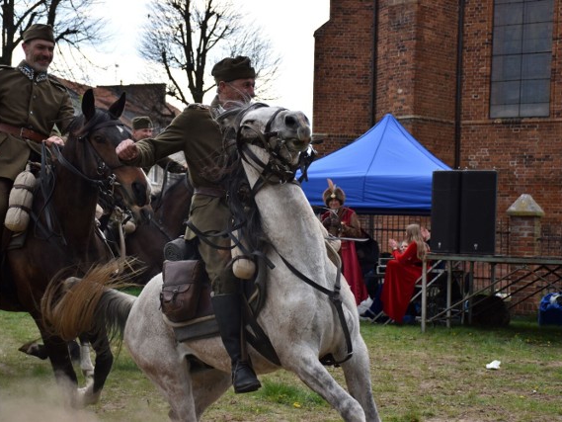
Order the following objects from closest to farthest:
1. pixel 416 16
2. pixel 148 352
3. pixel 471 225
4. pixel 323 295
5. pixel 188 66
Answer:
1. pixel 323 295
2. pixel 148 352
3. pixel 471 225
4. pixel 416 16
5. pixel 188 66

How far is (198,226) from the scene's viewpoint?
494cm

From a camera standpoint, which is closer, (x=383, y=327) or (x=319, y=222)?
(x=319, y=222)

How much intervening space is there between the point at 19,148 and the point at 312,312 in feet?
11.9

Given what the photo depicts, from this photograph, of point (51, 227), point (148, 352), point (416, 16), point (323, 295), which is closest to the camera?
point (323, 295)

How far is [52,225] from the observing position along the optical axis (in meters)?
6.50

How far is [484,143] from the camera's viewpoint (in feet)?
75.2

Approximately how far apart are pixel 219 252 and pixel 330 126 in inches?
806

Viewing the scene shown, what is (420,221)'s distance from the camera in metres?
22.5

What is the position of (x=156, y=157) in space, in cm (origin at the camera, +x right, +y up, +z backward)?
(-70, 30, -493)

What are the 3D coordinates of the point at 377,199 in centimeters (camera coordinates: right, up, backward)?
(172, 21, -1548)

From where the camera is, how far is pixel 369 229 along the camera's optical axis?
22225mm

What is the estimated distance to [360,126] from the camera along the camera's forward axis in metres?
24.7

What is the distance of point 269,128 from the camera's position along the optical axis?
4.35 m

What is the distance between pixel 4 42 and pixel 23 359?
782 inches

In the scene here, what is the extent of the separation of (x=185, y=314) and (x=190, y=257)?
38 centimetres

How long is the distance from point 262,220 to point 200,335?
0.79 metres

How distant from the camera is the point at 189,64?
122 ft

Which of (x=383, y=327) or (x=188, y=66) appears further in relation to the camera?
(x=188, y=66)

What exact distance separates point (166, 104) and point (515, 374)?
36.0 metres

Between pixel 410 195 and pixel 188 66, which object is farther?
pixel 188 66

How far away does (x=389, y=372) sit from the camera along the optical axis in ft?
31.0

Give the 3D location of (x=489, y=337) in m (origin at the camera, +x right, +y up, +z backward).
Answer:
(3.11, -1.89, -13.05)
